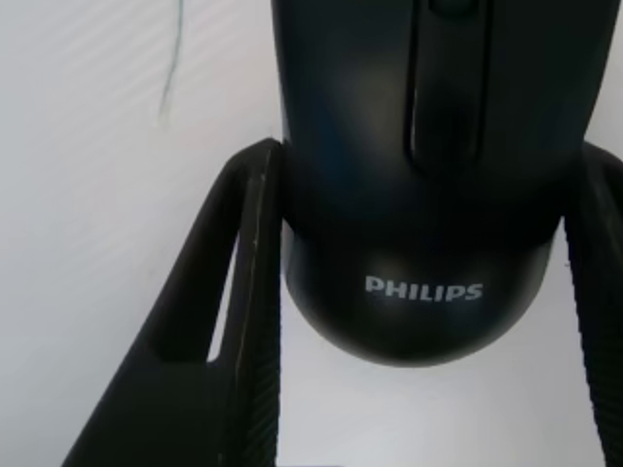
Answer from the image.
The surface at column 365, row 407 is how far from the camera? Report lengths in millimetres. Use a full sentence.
The surface at column 365, row 407 has a depth from the camera of 252 mm.

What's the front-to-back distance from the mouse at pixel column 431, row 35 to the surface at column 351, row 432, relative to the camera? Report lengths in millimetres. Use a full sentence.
Along the optical axis, the surface at column 351, row 432 is offset behind the mouse at pixel column 431, row 35 by 169 mm.

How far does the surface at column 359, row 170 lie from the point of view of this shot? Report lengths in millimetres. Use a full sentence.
The surface at column 359, row 170 appears at a camera distance of 99 mm.

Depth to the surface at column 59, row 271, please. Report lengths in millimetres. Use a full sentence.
The camera depth at the surface at column 59, row 271 is 233 mm.

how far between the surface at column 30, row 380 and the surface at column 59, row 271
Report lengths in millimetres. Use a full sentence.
The real-world distance between the surface at column 30, row 380 and the surface at column 59, row 271 is approximately 49 mm.

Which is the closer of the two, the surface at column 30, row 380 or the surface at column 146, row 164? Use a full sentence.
In this photo, of the surface at column 30, row 380 and the surface at column 146, row 164, the one closer to the camera is the surface at column 146, row 164.

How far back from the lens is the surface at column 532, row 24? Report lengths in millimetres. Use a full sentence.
The surface at column 532, row 24 appears at a camera distance of 89 mm.

